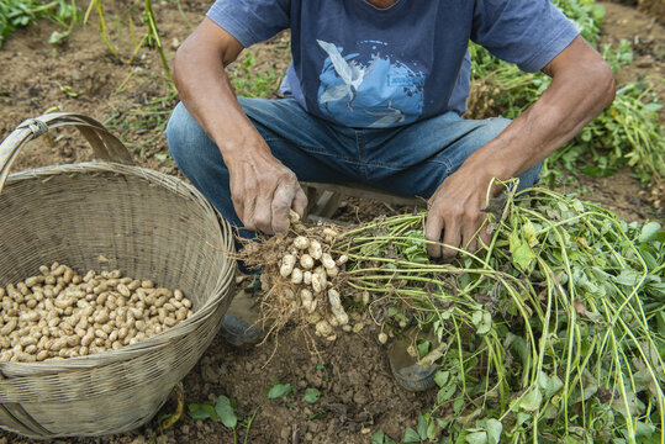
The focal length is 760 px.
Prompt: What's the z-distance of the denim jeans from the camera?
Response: Estimated at 1.30 meters.

